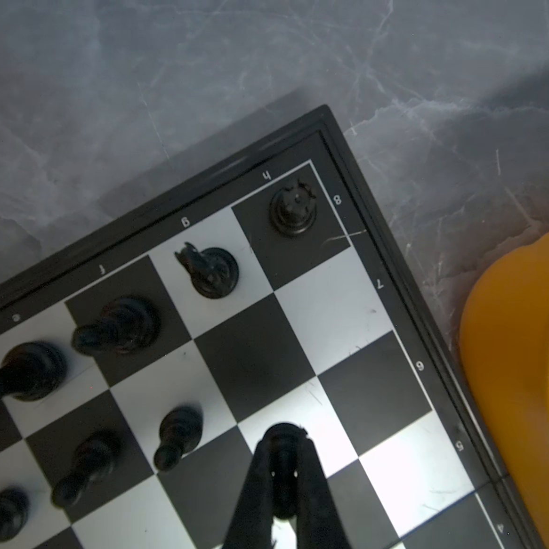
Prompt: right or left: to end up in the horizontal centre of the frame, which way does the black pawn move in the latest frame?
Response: right

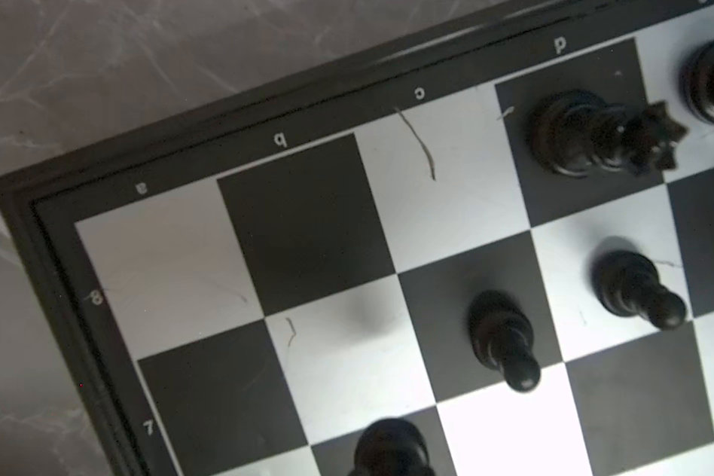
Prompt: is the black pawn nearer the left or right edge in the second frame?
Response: right

